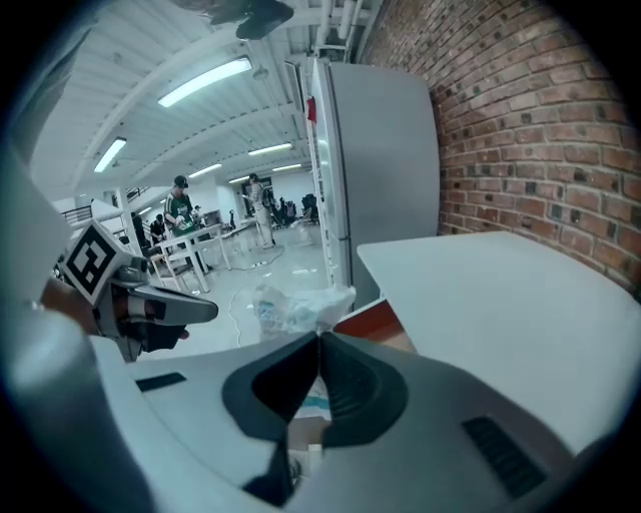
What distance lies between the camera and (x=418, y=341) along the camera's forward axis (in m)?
0.116

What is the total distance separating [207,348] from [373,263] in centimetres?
139.0

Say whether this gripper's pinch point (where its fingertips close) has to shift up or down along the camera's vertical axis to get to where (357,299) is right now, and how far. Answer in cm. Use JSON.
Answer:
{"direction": "down", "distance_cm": 16.7}

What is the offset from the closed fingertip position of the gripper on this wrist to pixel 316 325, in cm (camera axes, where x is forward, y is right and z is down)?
(0.3, 0.2, -0.2)

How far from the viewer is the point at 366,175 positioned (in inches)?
22.11

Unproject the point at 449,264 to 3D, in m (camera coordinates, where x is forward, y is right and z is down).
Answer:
(0.228, 0.225, 0.011)

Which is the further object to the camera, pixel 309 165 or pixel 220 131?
pixel 309 165

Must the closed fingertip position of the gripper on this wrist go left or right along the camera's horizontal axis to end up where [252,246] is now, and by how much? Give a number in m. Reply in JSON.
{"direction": "left", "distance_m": 1.783}

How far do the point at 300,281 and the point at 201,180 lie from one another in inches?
173.69

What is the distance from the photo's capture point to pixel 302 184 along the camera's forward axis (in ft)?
12.410

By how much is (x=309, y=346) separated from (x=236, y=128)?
4.043 meters

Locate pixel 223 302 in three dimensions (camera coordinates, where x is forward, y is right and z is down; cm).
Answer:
(149.0, -112.9, 49.6)

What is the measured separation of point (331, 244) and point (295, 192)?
11.135 feet

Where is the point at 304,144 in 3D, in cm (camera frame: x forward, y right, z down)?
(347.0, -51.2, -301.8)

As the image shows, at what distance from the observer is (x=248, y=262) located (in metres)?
2.613

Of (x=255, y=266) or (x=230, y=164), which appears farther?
(x=230, y=164)

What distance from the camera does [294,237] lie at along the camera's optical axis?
375.1 cm

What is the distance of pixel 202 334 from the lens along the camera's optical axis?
1.049 meters

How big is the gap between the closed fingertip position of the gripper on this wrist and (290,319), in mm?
24

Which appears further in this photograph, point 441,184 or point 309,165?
point 309,165

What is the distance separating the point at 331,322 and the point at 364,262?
197 millimetres

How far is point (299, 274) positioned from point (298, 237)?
6.425 feet

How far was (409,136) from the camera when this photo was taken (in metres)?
0.506

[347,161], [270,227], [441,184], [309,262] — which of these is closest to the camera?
[347,161]

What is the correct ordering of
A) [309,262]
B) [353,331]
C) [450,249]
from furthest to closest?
[309,262] → [353,331] → [450,249]

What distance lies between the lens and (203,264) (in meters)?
2.298

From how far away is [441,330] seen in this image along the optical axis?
119mm
